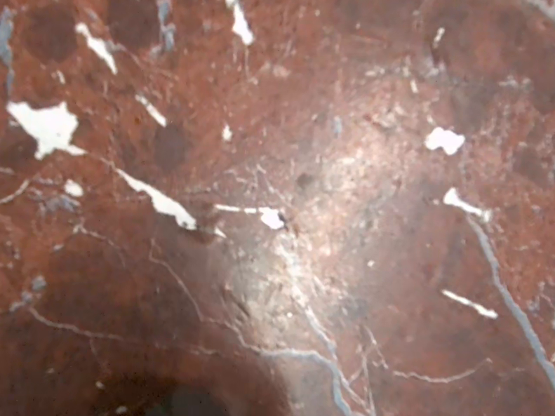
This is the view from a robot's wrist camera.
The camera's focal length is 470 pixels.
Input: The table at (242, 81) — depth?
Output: 9.3 cm.
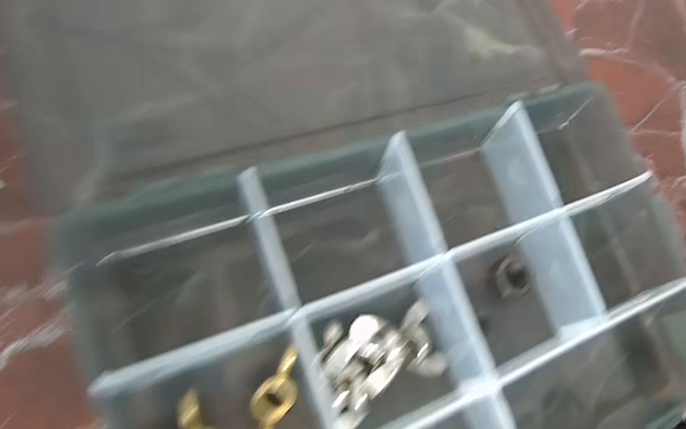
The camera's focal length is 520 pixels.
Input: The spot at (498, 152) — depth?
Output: 31.7 cm.
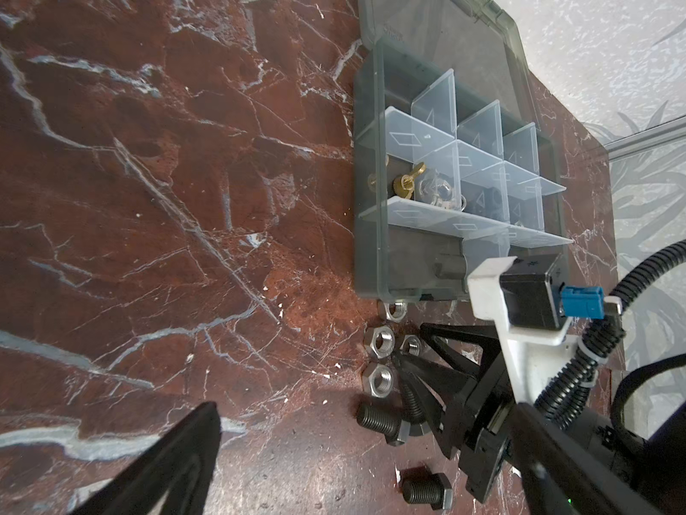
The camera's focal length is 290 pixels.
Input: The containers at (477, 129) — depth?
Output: 30.4 cm.
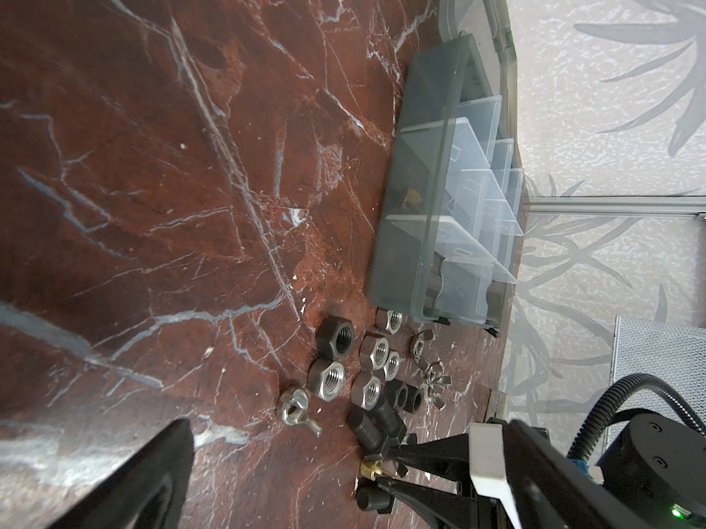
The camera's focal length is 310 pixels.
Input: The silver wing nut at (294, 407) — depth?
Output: 18.7 cm.
